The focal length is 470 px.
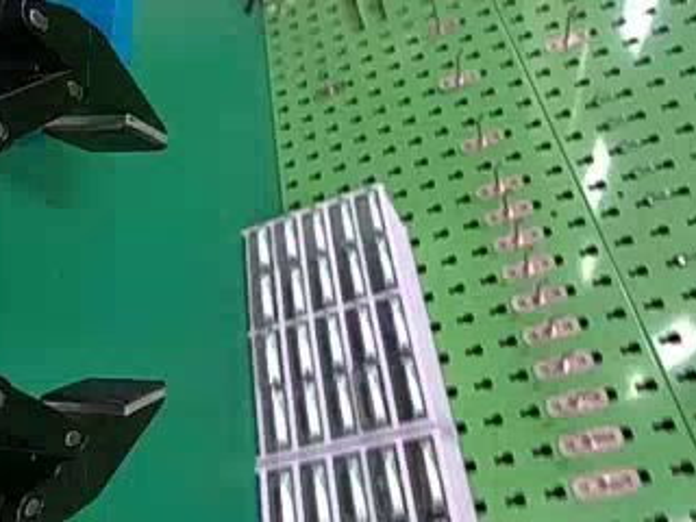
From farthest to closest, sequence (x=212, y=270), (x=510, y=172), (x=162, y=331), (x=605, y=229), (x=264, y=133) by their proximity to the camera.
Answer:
(x=264, y=133)
(x=510, y=172)
(x=605, y=229)
(x=212, y=270)
(x=162, y=331)

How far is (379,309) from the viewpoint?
58.2cm

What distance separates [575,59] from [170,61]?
0.661m

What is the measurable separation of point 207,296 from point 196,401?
0.421 feet

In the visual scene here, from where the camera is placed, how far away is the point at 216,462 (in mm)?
497

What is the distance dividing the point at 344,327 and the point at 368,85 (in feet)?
1.856

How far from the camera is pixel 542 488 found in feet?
1.884

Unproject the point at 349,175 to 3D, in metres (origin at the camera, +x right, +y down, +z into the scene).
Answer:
(0.003, -0.159, 0.875)

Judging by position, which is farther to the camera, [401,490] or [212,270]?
[212,270]

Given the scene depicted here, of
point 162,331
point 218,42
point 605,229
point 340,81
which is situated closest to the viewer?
point 162,331

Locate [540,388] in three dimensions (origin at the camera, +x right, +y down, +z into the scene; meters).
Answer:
(0.260, 0.172, 0.620)

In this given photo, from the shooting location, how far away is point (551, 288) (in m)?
0.666

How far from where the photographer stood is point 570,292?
25.95 inches

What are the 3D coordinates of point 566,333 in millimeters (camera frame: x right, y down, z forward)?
(302, 101, 634)

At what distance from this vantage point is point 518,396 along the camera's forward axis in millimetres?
625

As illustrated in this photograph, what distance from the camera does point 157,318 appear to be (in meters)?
0.477

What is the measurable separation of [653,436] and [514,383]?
173 mm

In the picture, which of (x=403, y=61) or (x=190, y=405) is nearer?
(x=190, y=405)

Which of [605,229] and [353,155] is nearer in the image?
[605,229]

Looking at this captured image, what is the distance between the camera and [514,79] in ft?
2.726

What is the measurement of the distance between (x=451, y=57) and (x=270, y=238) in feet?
1.720

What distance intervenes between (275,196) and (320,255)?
11.25 inches

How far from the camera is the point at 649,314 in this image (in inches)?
23.90
